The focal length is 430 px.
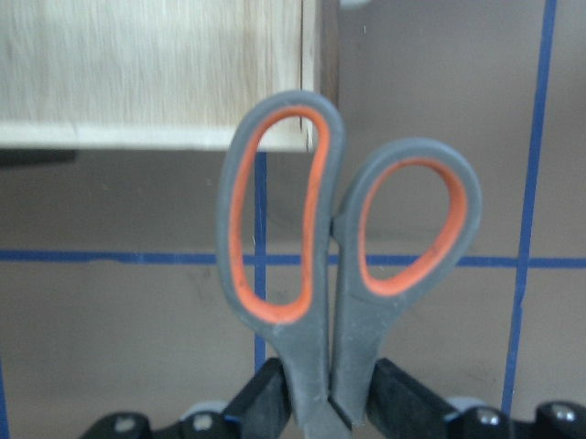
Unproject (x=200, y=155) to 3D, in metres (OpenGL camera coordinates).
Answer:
(-0.079, 0.055, -0.357)

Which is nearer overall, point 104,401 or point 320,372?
point 320,372

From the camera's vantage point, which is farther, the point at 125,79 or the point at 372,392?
the point at 125,79

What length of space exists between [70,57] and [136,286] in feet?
0.679

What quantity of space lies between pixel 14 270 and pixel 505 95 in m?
0.448

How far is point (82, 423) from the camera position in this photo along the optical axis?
394 mm

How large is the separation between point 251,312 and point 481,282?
0.317 m

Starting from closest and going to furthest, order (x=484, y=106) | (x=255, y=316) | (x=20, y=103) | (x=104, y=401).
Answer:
(x=255, y=316) → (x=20, y=103) → (x=484, y=106) → (x=104, y=401)

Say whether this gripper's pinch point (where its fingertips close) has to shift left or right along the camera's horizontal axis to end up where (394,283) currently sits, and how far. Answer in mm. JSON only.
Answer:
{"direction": "right", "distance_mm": 19}

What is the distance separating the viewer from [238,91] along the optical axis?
248 millimetres

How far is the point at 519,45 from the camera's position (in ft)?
1.160

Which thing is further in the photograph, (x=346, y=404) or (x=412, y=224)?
(x=412, y=224)

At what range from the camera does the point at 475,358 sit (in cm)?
40.1

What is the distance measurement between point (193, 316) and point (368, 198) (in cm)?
29.1

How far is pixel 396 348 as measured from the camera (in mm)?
396

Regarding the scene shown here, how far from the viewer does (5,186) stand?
354 mm

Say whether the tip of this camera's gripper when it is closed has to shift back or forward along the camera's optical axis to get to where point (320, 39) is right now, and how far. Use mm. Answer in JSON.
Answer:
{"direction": "forward", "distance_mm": 33}

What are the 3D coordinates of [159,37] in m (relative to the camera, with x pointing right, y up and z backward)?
(-0.075, 0.102, -0.236)

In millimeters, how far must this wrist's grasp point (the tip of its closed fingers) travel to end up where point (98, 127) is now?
148

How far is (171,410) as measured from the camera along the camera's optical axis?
0.396 metres

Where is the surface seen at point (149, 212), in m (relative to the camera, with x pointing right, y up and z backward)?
(-0.123, 0.007, -0.363)

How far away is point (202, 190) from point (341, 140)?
246 mm

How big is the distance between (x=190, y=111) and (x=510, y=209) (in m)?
0.289

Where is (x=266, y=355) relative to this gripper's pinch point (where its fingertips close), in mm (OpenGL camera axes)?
(-37, -66, -230)

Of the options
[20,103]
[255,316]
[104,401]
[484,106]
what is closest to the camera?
[255,316]

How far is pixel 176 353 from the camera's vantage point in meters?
0.386

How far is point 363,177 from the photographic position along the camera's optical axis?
12.7cm
